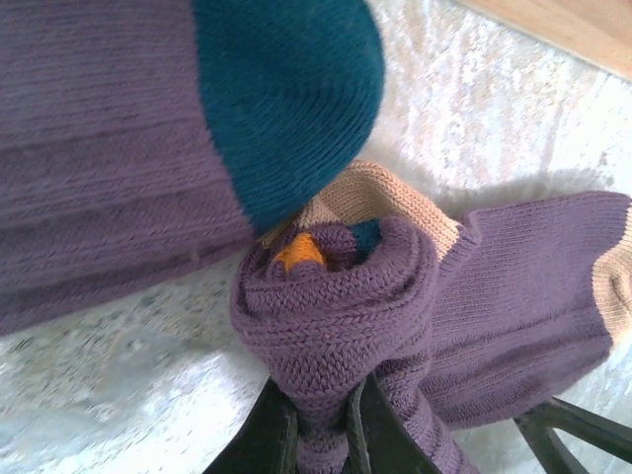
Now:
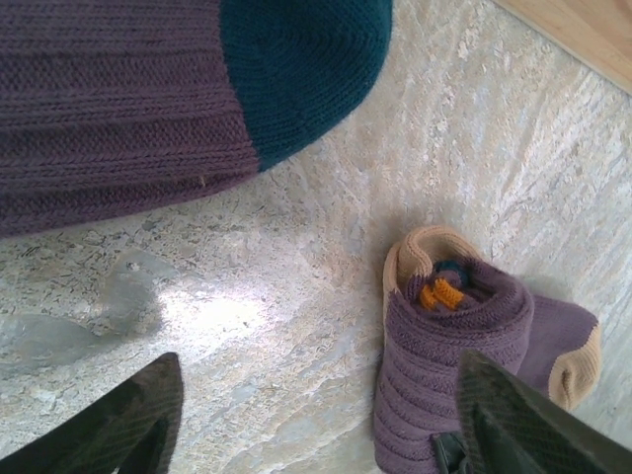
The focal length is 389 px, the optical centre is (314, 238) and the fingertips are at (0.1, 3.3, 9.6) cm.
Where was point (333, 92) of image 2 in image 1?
[326, 146]
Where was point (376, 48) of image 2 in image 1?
[369, 96]
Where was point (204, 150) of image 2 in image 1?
[192, 225]
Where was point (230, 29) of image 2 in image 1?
[210, 92]
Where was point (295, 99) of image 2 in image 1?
[287, 158]
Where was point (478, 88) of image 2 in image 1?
[488, 111]
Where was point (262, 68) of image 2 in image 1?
[247, 129]
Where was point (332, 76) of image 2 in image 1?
[323, 130]
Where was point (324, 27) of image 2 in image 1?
[309, 79]
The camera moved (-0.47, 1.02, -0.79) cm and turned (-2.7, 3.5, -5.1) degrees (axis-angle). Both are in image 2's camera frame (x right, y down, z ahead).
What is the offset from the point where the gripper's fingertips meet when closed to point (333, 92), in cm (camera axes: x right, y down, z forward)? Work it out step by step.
In image 1: (326, 146)
Lens distortion: small
With the camera's turn undone = (326, 146) rotated by (2.7, -3.5, 5.1) degrees = (311, 127)
Parallax in y = 127 - 92 = 35 px
Pixels from centre = 127 - 238 = -111 px
Depth = (focal length * move down - pixels from centre * move ahead) / parallax = (389 * 1.02 - (-111) * (-0.79)) / 35 = (396.78 - 87.69) / 35 = 309.09 / 35 = 8.8 cm
Right of the camera = (x - centre x) * depth / focal length = (333 - 314) * 8.8 / 389 = 0.4 cm
Down from the camera = (y - centre y) * depth / focal length = (92 - 238) * 8.8 / 389 = -3.3 cm
From the fingertips = (right, down, depth) - fingertips = (0.4, -3.3, 8.8) - (0.1, 3.3, 9.6) = (0.3, -6.6, -0.8) cm
Between the fingers? no
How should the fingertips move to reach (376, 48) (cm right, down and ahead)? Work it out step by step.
In image 1: (369, 96)
Lens distortion: small
With the camera's turn undone = (369, 96) rotated by (2.7, -3.5, 5.1) degrees = (359, 81)
Parallax in y = 81 - 48 = 33 px
Pixels from centre = 81 - 238 = -157 px
Depth = (focal length * move down - pixels from centre * move ahead) / parallax = (389 * 1.02 - (-157) * (-0.79)) / 33 = (396.78 - 124.03) / 33 = 272.75 / 33 = 8.3 cm
Right of the camera = (x - centre x) * depth / focal length = (376 - 314) * 8.3 / 389 = 1.3 cm
Down from the camera = (y - centre y) * depth / focal length = (48 - 238) * 8.3 / 389 = -4.1 cm
From the fingertips = (right, down, depth) - fingertips = (1.3, -4.1, 8.3) - (0.1, 3.3, 9.6) = (1.2, -7.4, -1.3) cm
Between the fingers? no
